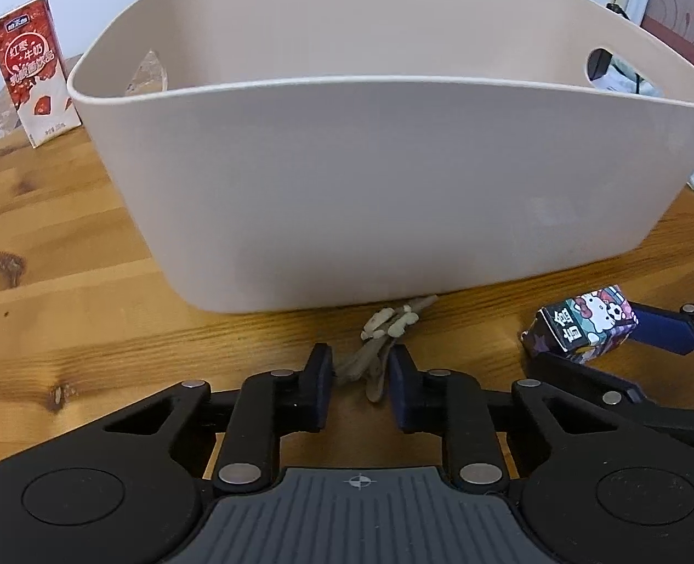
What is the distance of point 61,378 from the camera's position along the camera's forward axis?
0.162 meters

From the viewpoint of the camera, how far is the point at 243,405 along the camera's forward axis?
3.41 inches

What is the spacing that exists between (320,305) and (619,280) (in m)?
0.175

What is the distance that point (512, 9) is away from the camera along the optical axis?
245mm

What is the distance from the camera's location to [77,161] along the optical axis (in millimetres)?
262

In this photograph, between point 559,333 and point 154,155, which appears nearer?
point 154,155

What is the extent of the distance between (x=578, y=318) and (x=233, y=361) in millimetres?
151

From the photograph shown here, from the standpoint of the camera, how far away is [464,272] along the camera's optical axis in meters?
0.169

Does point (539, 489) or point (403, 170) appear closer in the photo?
point (539, 489)

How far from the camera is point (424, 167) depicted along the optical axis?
0.111m

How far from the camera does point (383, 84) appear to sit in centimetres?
8.5

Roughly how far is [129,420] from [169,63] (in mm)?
211

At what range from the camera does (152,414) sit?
86 mm

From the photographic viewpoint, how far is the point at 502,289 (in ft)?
0.652

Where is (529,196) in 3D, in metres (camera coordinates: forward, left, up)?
(0.130, -0.063, 0.029)

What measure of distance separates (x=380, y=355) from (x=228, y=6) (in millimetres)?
235

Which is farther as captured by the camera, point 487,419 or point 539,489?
point 487,419

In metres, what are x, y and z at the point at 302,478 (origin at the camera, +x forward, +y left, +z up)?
(0.063, 0.008, -0.033)

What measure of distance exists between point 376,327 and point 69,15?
579 mm

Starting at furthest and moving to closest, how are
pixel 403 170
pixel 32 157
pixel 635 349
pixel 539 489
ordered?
pixel 32 157 > pixel 635 349 > pixel 403 170 > pixel 539 489

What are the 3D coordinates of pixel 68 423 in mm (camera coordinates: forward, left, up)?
(149, 129, -67)

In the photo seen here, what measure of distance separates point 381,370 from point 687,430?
4.78 inches

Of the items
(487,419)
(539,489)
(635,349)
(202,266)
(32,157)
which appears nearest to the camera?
(539,489)
